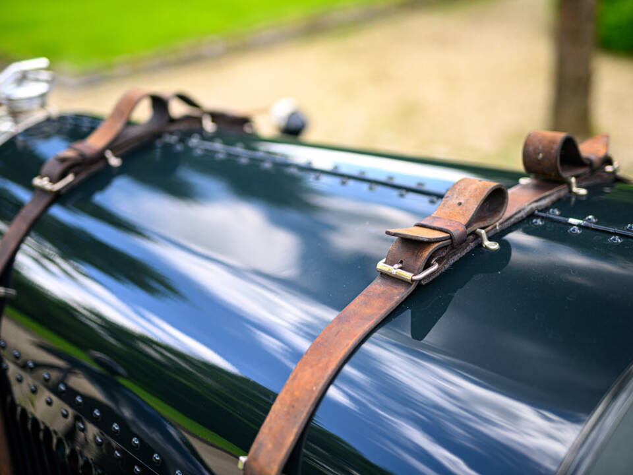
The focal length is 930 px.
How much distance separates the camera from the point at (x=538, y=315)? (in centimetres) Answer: 67.9 cm.
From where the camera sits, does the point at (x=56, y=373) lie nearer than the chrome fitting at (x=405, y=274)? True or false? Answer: False.
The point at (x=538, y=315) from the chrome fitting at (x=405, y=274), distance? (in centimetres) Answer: 10.4 cm.
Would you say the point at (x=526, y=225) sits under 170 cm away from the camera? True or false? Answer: True.
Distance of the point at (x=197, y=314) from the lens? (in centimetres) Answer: 78.0 cm.
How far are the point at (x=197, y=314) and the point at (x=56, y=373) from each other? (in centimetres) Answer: 17.5 cm.
